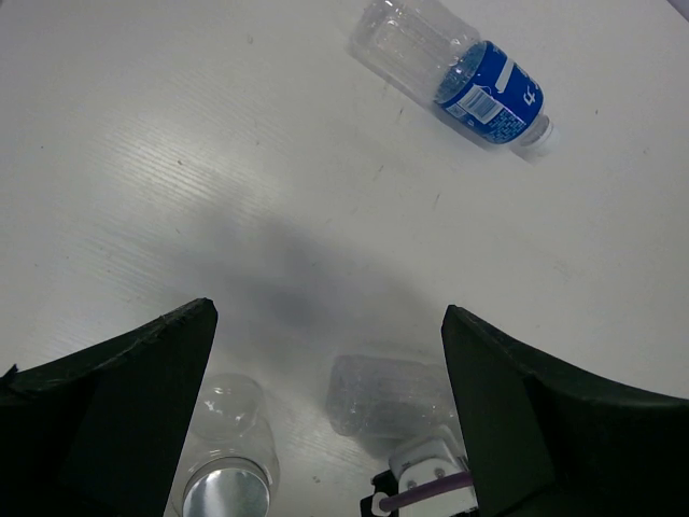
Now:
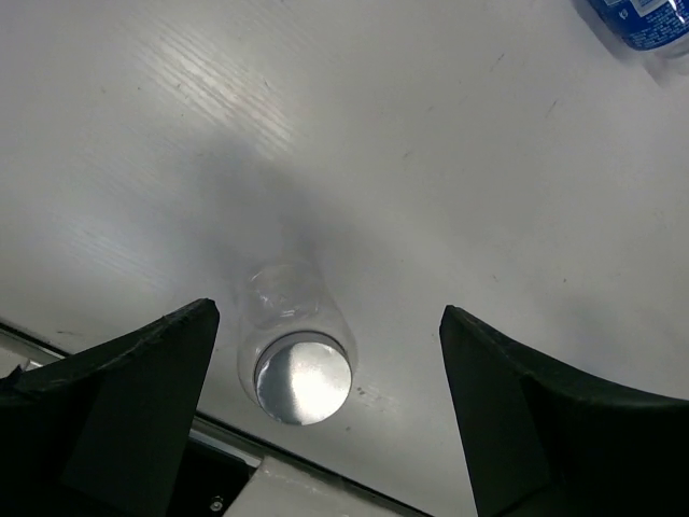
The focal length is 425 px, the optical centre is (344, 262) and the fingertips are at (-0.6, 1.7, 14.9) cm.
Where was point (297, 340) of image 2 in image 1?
[227, 466]
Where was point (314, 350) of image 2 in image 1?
[240, 479]
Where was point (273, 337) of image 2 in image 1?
[208, 458]
